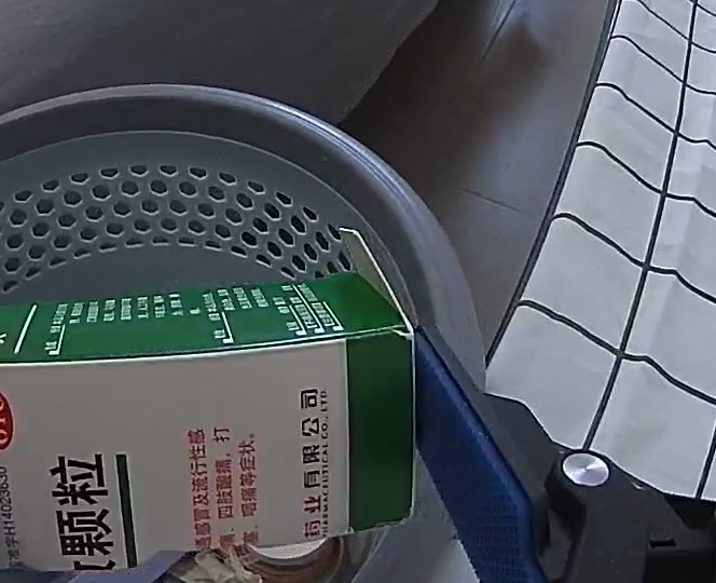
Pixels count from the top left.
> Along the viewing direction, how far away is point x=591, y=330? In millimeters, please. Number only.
217
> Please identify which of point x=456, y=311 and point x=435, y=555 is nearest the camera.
point x=435, y=555
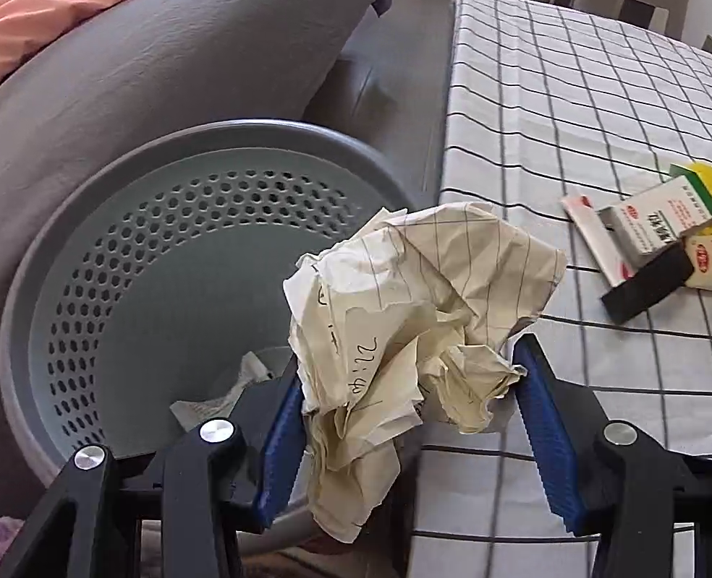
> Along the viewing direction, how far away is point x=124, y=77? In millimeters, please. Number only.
339
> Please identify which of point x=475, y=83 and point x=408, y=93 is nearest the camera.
point x=475, y=83
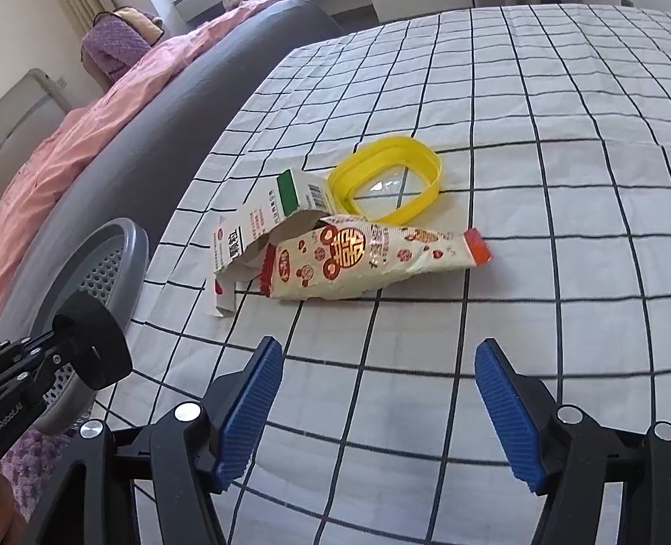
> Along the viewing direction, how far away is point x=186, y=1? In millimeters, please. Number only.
1861
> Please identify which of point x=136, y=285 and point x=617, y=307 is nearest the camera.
point x=617, y=307
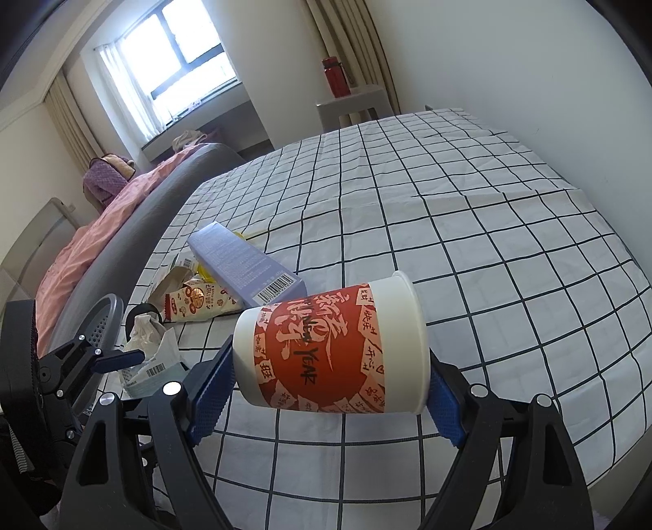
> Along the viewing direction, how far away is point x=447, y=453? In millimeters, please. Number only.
102
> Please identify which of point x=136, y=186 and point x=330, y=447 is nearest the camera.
point x=330, y=447
